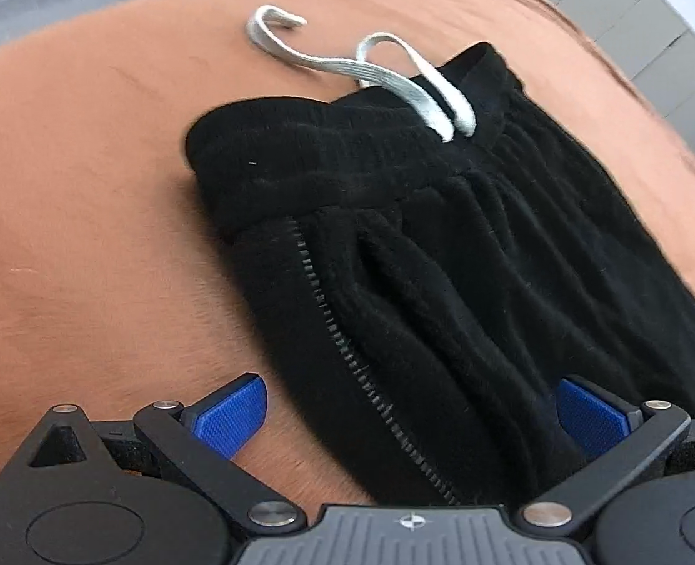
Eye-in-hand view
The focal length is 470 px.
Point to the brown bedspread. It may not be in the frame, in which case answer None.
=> column 65, row 224
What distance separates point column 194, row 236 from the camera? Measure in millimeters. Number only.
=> 198
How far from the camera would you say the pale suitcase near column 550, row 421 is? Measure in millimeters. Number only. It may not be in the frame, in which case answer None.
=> None
